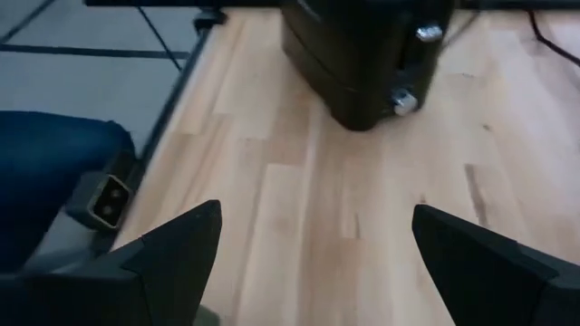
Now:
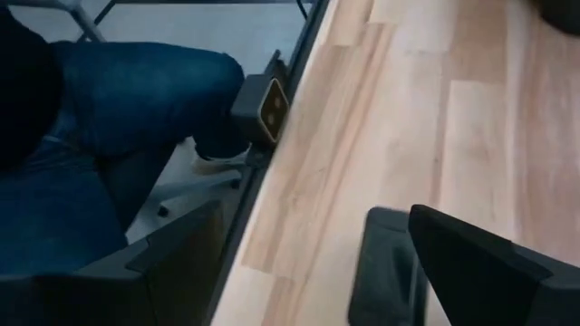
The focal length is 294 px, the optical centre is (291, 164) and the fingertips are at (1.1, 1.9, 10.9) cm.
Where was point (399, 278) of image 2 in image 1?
out of view
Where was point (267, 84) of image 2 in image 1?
[103, 180]
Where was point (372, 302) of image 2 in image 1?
out of view
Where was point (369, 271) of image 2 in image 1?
out of view
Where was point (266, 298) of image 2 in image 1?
out of view
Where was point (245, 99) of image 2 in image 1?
[80, 195]
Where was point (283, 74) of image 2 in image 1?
[133, 159]
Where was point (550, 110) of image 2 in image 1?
[330, 186]
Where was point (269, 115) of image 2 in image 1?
[105, 207]
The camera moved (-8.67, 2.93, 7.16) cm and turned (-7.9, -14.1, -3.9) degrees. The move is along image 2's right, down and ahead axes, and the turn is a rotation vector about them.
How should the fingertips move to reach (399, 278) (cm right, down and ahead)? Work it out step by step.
Same point in image 1: out of view, so can't triangulate
Depth ≈ 12.7 cm
Right of the camera = (x − centre x) × depth ÷ focal length = (399 − 291) × 12.7 ÷ 294 = 4.7 cm
Down from the camera = (y − centre y) × depth ÷ focal length = (278 − 164) × 12.7 ÷ 294 = 4.9 cm
From the fingertips = (right, down, depth) − fingertips = (4.7, 4.9, 12.7) − (1.1, 1.9, 10.9) = (3.6, 3.0, 1.8) cm
Is that point where the fingertips would close? no
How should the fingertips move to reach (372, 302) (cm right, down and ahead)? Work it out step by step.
Same point in image 1: out of view, so can't triangulate
Depth ≈ 12.5 cm
Right of the camera = (x − centre x) × depth ÷ focal length = (372 − 291) × 12.5 ÷ 294 = 3.4 cm
Down from the camera = (y − centre y) × depth ÷ focal length = (302 − 164) × 12.5 ÷ 294 = 5.9 cm
From the fingertips = (right, down, depth) − fingertips = (3.4, 5.9, 12.5) − (1.1, 1.9, 10.9) = (2.3, 4.0, 1.6) cm
Is that point where the fingertips would close? no
